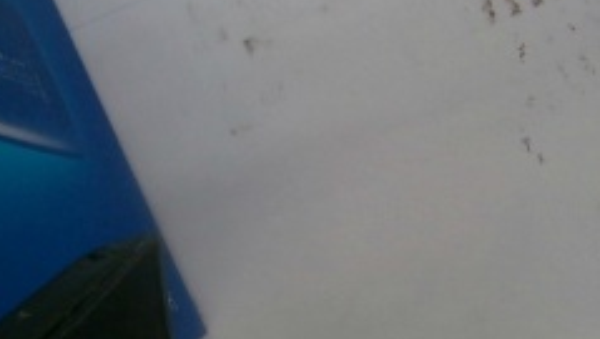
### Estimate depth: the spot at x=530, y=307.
0.258 metres

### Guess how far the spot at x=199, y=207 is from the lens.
0.277 metres

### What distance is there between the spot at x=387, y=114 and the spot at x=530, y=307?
0.120 metres

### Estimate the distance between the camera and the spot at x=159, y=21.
0.282 metres

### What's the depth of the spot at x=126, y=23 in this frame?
0.283 metres

